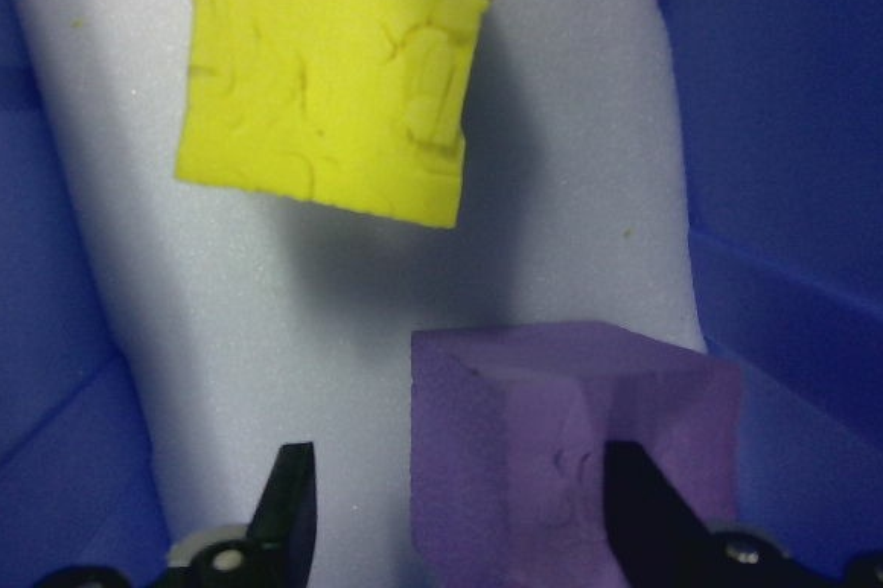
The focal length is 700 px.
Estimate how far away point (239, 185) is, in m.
0.136
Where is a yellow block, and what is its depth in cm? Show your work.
Location: (338, 55)
Opposite edges: (193, 14), (471, 68)
Size in the image = sqrt((471 - 193)**2 + (68 - 14)**2) = 283 px
Real size ~ 5.3 cm
Depth = focal length * real size / size in the image = 700 * 5.3 / 283 = 13.1 cm
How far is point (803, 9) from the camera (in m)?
0.136
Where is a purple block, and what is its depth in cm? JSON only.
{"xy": [568, 451], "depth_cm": 13.5}
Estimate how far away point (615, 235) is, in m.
0.202
